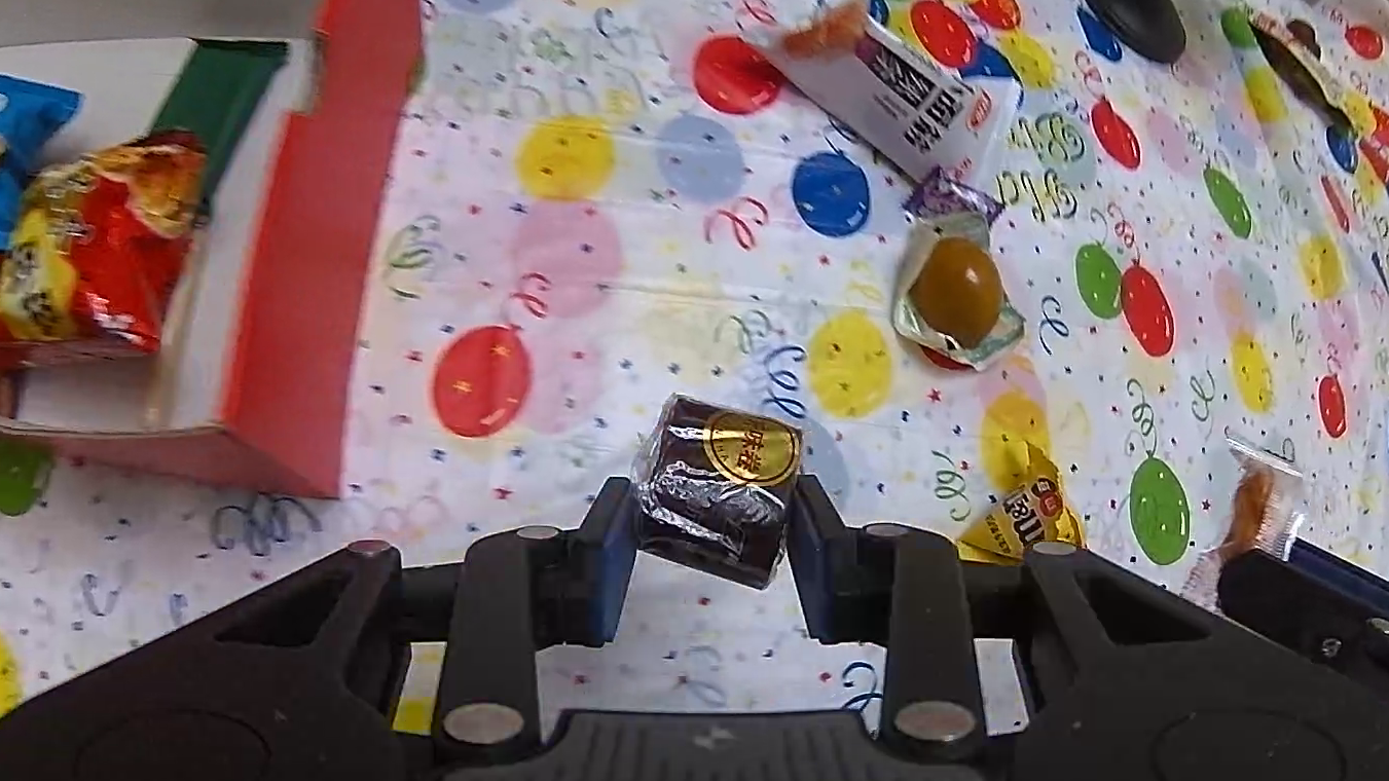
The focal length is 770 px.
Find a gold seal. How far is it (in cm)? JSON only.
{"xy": [754, 449], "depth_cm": 14.5}
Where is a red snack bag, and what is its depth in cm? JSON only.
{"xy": [102, 246], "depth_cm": 19.0}
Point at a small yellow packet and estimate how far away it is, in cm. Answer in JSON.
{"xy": [1022, 518], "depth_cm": 27.0}
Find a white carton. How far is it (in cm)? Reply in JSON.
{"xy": [903, 102], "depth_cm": 31.9}
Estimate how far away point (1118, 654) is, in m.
0.066
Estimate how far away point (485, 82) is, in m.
0.315
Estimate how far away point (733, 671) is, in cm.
24.8
